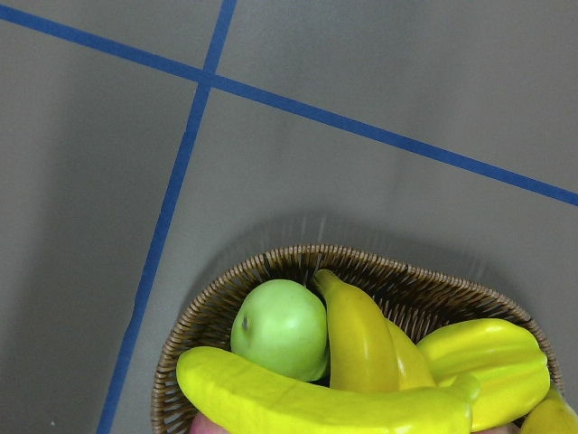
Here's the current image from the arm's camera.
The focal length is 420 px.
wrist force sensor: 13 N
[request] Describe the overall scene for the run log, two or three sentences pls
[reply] A brown woven basket of fruit, probably artificial, sits at the bottom of the view. It holds bananas, a round green fruit and a yellow ridged fruit, with a bit of something pink at the lower edge. The surface around it is plain grey with crossing blue lines.
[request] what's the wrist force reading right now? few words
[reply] 13 N at the wrist
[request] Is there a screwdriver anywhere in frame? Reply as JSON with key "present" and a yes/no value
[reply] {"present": "no"}
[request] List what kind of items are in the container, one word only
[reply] Fruit
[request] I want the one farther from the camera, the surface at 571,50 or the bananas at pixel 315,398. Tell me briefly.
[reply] Probably the surface at 571,50.
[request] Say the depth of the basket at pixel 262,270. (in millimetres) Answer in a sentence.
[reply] I'd estimate 301 mm.
